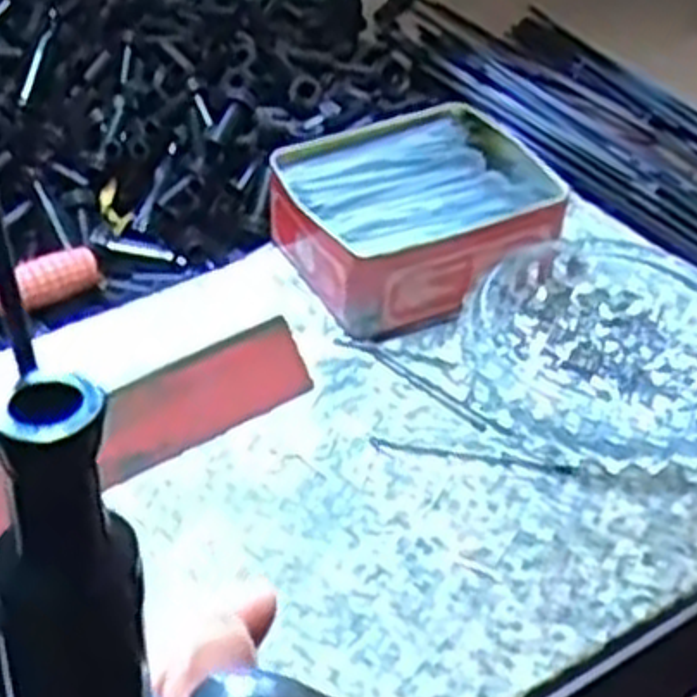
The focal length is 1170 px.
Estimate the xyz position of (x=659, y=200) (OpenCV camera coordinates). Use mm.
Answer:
(168, -81, 648)

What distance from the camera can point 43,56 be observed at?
67.6 centimetres

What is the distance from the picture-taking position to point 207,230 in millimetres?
620

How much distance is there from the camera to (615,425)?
0.495 metres

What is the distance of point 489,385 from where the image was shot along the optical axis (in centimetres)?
50.6

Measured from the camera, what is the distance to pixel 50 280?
1.823 ft

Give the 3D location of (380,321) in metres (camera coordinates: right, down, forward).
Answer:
(0.015, -0.013, 0.550)

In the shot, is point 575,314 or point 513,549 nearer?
point 513,549

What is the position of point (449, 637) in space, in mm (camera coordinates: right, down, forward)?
(35, 103, 434)

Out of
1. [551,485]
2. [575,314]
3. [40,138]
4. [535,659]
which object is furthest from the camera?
[40,138]

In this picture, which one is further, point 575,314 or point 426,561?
point 575,314

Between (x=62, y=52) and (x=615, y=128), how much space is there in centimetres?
34.2

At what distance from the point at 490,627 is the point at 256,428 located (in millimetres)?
130

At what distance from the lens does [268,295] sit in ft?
1.887

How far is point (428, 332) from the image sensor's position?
1.823 ft

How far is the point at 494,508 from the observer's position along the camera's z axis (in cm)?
48.0

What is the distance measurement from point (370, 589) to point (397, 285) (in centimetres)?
15.3

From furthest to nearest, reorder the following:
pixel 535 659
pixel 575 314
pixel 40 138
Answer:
pixel 40 138 > pixel 575 314 > pixel 535 659

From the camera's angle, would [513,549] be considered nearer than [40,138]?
Yes

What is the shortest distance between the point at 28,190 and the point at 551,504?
0.319 m

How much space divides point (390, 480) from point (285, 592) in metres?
0.069

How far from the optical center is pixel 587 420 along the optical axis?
0.497 meters

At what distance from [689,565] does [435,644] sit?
4.17 inches
